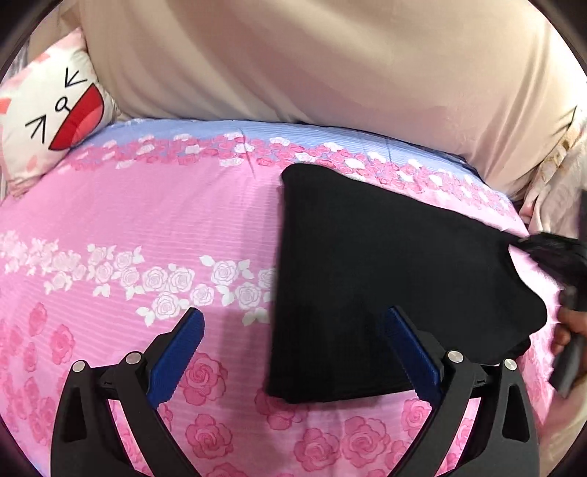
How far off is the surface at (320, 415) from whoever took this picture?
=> 0.121 m or so.
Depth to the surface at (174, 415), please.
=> Its depth is about 0.103 m.
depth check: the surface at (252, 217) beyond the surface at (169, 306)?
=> Yes
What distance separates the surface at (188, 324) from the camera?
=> Depth: 0.096 m.
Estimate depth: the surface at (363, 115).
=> About 0.394 m.
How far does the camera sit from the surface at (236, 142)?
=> The depth is 0.373 m.
